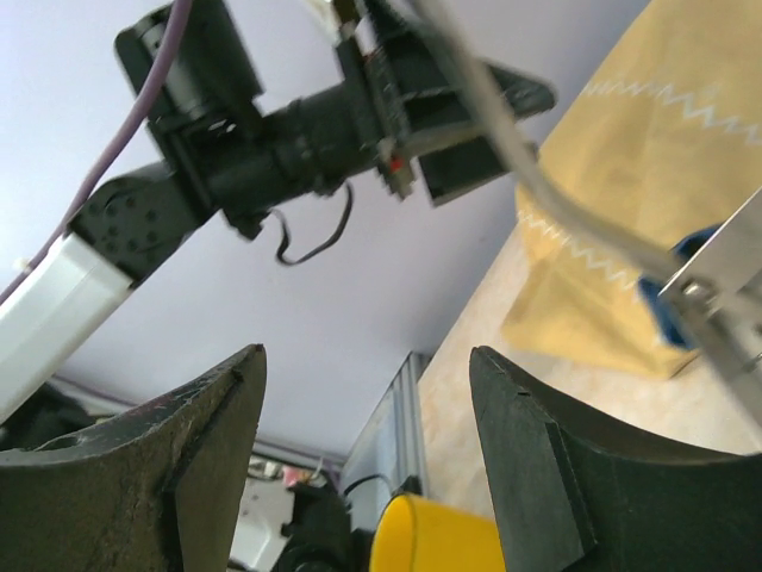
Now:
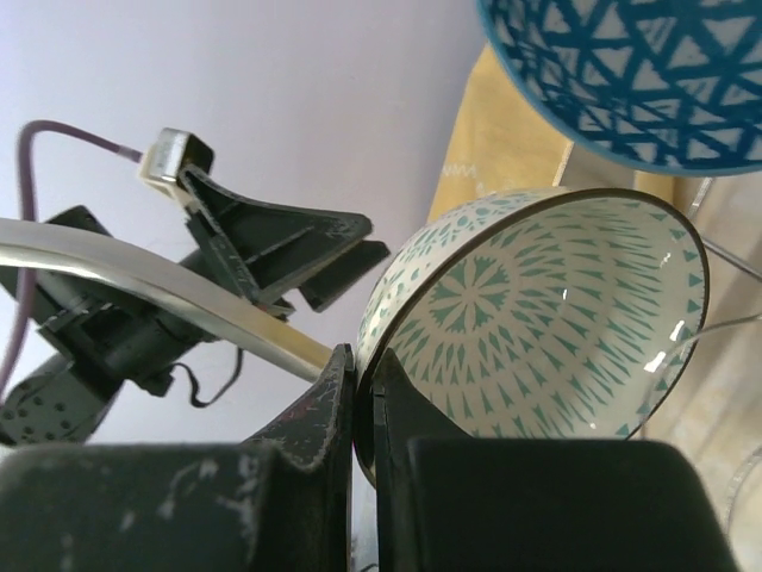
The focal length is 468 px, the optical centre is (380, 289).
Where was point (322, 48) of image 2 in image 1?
out of view
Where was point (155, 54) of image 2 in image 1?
out of view
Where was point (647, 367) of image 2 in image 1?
out of view
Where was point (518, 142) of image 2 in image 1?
[734, 44]
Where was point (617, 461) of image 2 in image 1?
on the gripper
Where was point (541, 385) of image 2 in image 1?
out of view
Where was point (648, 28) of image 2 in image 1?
out of view
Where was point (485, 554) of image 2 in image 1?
on the gripper
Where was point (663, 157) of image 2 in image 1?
out of view
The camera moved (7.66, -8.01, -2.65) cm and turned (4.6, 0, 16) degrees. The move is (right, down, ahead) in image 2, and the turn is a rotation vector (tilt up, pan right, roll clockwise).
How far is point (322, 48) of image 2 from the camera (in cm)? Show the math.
In image 1: out of view, so can't triangulate
Depth by eye: about 49.6 cm
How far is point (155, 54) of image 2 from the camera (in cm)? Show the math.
In image 1: out of view, so can't triangulate
Depth by eye: about 47.7 cm
